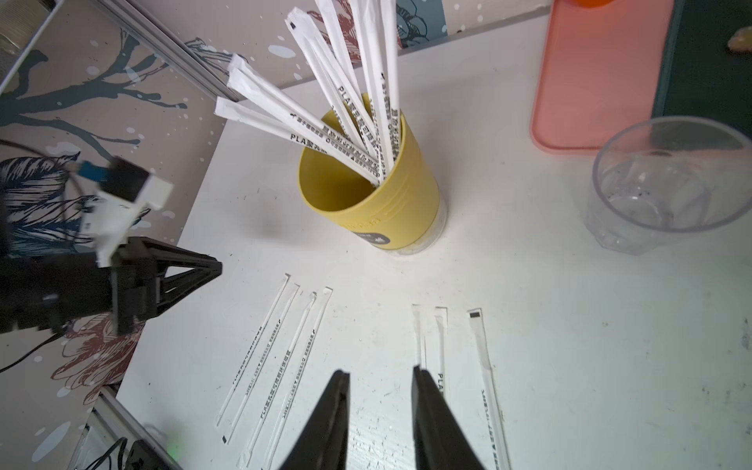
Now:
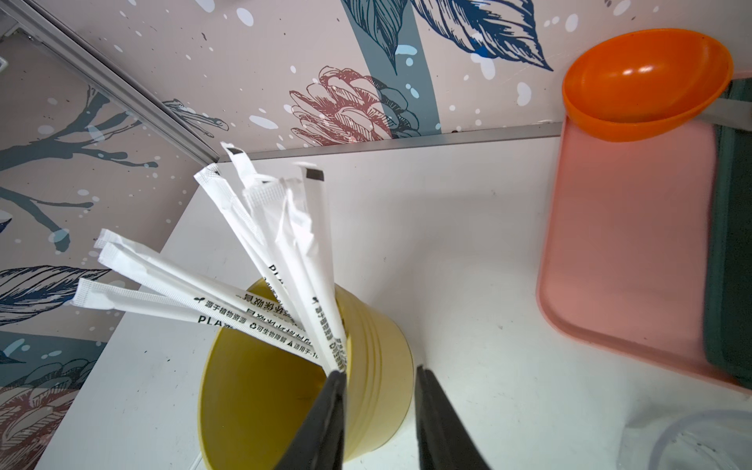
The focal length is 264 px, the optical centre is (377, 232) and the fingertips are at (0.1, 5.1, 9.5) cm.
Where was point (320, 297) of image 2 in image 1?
[386, 74]
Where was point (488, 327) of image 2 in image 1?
[492, 165]
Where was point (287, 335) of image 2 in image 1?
[350, 151]
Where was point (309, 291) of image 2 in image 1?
[379, 65]
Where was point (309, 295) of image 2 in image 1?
[379, 69]
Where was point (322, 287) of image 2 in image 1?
[390, 65]
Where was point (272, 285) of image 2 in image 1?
[338, 111]
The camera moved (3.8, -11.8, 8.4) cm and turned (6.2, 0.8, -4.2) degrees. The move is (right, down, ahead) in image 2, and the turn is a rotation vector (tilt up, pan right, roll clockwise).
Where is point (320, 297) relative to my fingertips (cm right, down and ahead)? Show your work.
In image 1: (386, 74)
Lens distortion: small, but non-square pixels can throw off triangulation
Depth by eye ≈ 12.5 cm
Right of the camera ≈ -2.7 cm
Down from the camera ≈ 2.9 cm
Offset = (right, down, depth) − fingertips = (-2.7, 2.9, 12.5) − (0.1, 5.1, 9.5) = (-2.8, -2.2, 3.0) cm
Would closing now pinch that exact spot? no
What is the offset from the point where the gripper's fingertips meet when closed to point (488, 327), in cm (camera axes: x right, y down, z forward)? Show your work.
In image 1: (492, 165)
Lens distortion: small, but non-square pixels can throw off triangulation
Depth by eye ≈ 25.8 cm
Right of the camera ≈ 10.9 cm
Down from the camera ≈ 8.7 cm
Offset = (right, down, depth) − fingertips = (10.9, 8.7, 25.8) − (0.1, 5.1, 9.5) = (10.8, 3.6, 16.3) cm
Would closing now pinch that exact spot? no
